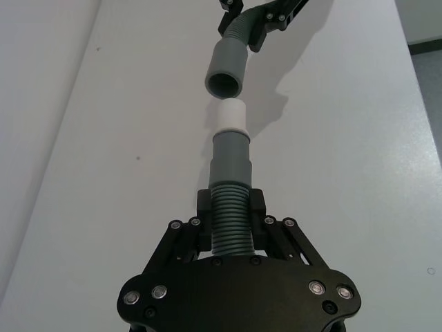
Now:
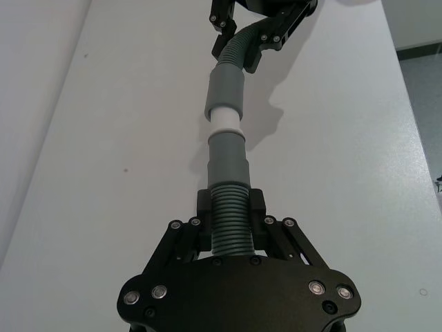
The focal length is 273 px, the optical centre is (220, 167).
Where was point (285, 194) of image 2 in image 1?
[290, 183]
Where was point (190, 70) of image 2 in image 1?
[197, 58]
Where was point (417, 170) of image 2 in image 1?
[426, 161]
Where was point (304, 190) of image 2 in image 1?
[310, 179]
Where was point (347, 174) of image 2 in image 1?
[354, 164]
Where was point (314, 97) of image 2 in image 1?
[322, 86]
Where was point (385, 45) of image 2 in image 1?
[397, 35]
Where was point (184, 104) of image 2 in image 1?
[191, 92]
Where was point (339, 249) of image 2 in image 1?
[343, 238]
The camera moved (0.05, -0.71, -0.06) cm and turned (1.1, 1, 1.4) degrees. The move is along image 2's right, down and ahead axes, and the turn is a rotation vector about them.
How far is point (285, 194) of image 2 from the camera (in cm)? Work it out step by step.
In image 1: (290, 183)
Lens distortion: small
With the camera's turn undone = (290, 183) rotated by (-1.1, -1, -1.4) degrees = (285, 187)
Shift in y = 187 - 194 = -7 px, too small to triangulate
Estimated depth ≈ 23.4 cm
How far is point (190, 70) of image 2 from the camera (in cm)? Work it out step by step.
In image 1: (197, 58)
Lens distortion: small
With the camera's turn undone = (197, 58) rotated by (-1.1, -1, -1.4) degrees = (190, 64)
Shift in y = 64 - 70 = -6 px, too small to triangulate
Estimated depth ≈ 34.8 cm
